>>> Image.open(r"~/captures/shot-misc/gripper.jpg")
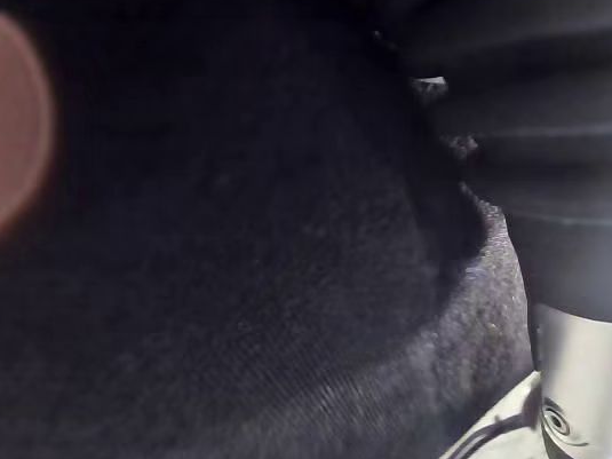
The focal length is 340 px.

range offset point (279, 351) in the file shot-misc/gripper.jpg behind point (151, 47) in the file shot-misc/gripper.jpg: 1.1 inches.
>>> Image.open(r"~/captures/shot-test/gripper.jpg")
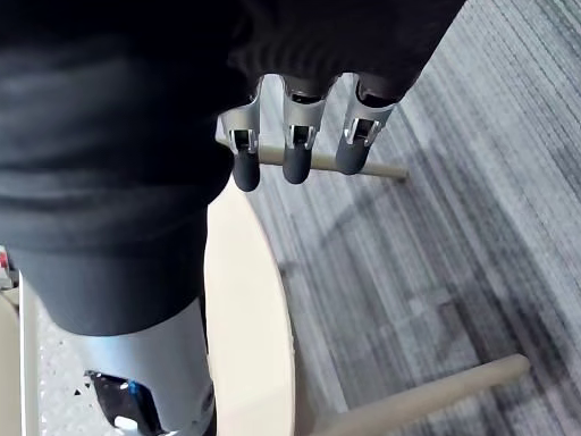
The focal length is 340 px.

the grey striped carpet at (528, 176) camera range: 18.6 inches.
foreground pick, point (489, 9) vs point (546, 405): Point (546, 405).
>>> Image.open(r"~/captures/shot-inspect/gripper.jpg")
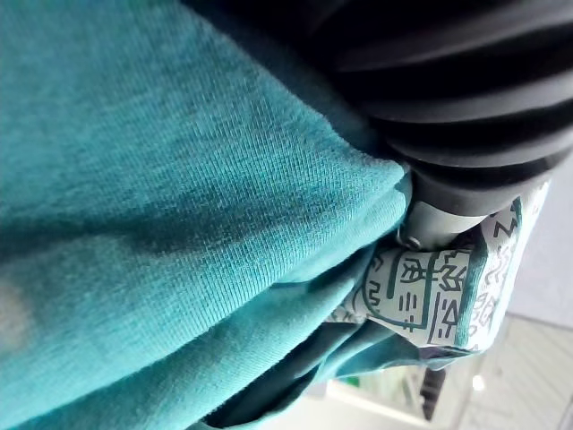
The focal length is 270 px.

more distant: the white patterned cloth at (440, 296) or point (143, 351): The white patterned cloth at (440, 296).
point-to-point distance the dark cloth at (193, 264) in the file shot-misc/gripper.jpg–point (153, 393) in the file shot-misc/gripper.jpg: 1.2 inches.
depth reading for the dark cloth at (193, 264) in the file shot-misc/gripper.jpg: 3.5 inches.
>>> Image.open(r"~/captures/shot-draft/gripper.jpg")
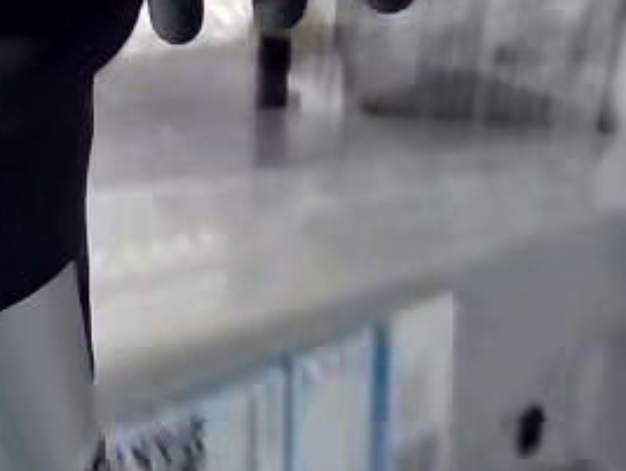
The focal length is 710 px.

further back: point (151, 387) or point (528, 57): Point (528, 57).
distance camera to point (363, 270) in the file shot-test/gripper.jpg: 28.0 inches.
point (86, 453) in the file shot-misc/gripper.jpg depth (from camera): 3.2 inches.
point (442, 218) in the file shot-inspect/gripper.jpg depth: 2.9 inches.
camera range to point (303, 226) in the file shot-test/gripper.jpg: 34.9 inches.
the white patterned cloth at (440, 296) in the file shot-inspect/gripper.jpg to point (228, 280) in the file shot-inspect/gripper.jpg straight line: 2.5 inches.
